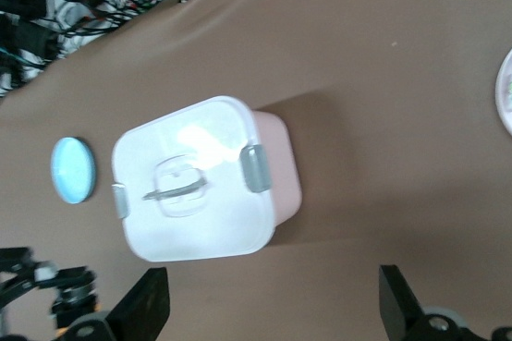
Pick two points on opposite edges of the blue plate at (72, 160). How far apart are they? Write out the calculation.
Physical size ≈ 18.2 cm
Edge pixels: (73, 138), (73, 203)
Size in the image = 203 − 138 = 65 px
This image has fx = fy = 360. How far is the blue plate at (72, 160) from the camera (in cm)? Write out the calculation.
Distance = focal length × physical size / size in the image = 360 × 18.2 / 65 = 100.8 cm
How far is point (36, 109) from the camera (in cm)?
109.1
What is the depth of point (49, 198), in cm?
108.2
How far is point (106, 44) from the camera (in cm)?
89.4
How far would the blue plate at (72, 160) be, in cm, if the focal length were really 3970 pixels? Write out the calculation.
Distance = focal length × physical size / size in the image = 3970 × 18.2 / 65 = 1111.6 cm
